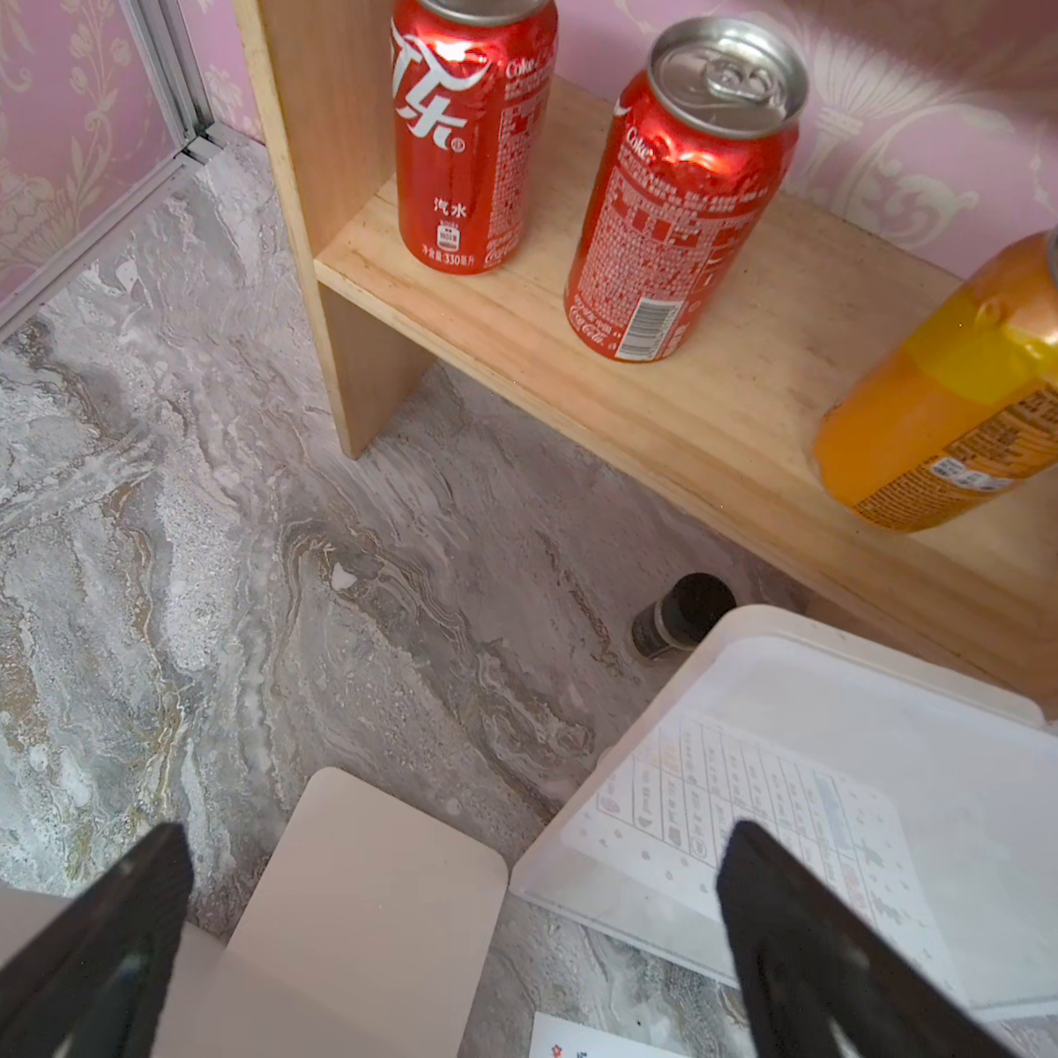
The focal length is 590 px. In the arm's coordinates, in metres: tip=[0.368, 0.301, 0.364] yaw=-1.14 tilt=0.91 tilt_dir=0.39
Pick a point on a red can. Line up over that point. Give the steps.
Red can: pixel (473, 49)
Where the gripper would land: (423, 834)
Error right in the image ≈ 0.007 m
Error up in the image ≈ 0.235 m
Image right, in the arm's axes = (cos(yaw), sin(yaw)) = (cos(-1.14), sin(-1.14)) = (0.418, -0.909)
Image up, in the arm's axes = (-sin(yaw), cos(yaw)) = (0.909, 0.418)
Move = error right × image right + error up × image up = 0.007 × (0.418, -0.909) + 0.235 × (0.909, 0.418) = (0.217, 0.092) m
Target = tip + move = (0.368, 0.301) + (0.217, 0.092) = (0.585, 0.393) m
Distance to move = √(0.217² + 0.092²) = 0.236 m
Lined up before moving (within 0.02 m)? 0.236 ≥ 0.02, so no
